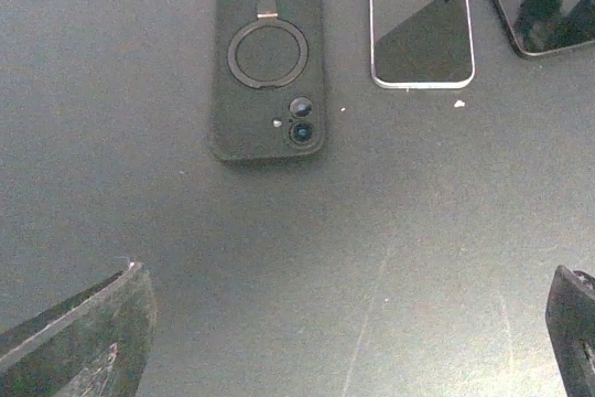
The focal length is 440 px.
Once the photo is flipped top to bottom, which side of the frame holds the silver-edged bare phone, right or left?
Options: right | left
Answer:
right
Which image direction, left or right, takes a centred tool away from the silver-edged bare phone?
Options: right | left
Answer:
left
